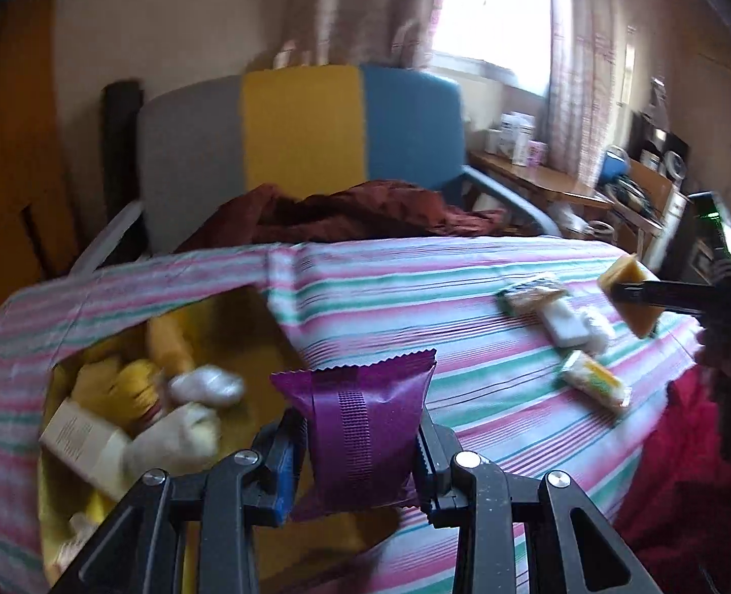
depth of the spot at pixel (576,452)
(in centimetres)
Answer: 22.3 cm
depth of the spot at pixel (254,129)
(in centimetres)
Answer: 81.6 cm
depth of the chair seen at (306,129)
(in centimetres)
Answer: 85.3 cm
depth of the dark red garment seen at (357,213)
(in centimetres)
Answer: 60.3 cm
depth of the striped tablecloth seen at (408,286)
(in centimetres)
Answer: 42.4 cm
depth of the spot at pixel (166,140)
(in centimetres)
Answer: 75.3 cm
